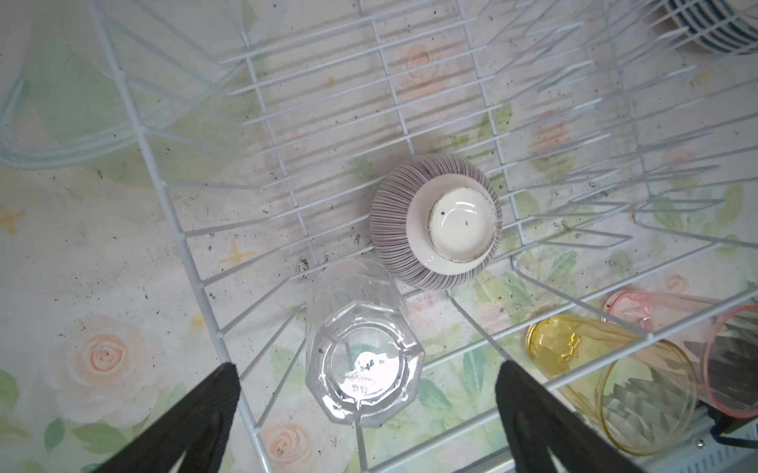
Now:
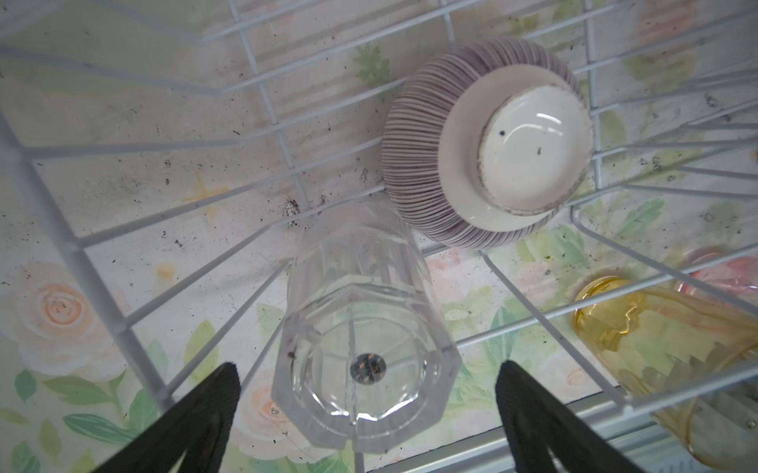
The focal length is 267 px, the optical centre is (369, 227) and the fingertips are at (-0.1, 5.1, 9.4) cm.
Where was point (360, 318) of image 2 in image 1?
[362, 327]
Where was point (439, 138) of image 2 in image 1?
[406, 216]
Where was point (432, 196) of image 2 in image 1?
[404, 252]
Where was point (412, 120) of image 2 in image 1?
[388, 204]
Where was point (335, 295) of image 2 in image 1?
[345, 311]
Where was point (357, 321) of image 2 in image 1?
[360, 328]
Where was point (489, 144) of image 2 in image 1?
[435, 220]
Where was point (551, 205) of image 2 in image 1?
[477, 255]
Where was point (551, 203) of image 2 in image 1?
[476, 254]
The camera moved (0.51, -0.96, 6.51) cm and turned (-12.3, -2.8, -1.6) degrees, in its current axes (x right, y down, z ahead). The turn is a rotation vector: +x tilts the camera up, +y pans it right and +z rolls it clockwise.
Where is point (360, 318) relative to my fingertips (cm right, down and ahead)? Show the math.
In image 1: (362, 327)
Lens distortion: small
With the camera's turn undone = (362, 327) rotated by (12.3, 2.8, 1.6) degrees = (373, 266)
Parallax in y = 266 - 318 = -52 px
Pixels from centre = 266 - 227 = 39 px
Depth = (focal length * move down - pixels from centre * move ahead) / parallax = (267 * (-0.96) - 39 * 6.51) / (-52) = (-256.32 - 253.89) / (-52) = -510.21 / (-52) = 9.8 cm
Right of the camera ≈ -0.3 cm
Down from the camera ≈ 3.1 cm
From the fingertips = (right, down, depth) - fingertips = (-0.3, 3.1, 9.8) - (-0.1, 5.1, 9.4) = (-0.2, -2.0, 0.4) cm
Between the fingers? maybe
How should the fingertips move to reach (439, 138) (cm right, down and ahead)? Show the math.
In image 1: (406, 216)
Lens distortion: small, but non-square pixels can throw off triangulation
Depth by eye ≈ 12.0 cm
Right of the camera ≈ 3.2 cm
Down from the camera ≈ -3.8 cm
From the fingertips = (right, down, depth) - fingertips = (3.2, -3.8, 12.0) - (-0.1, 5.1, 9.4) = (3.3, -8.9, 2.6) cm
Between the fingers? no
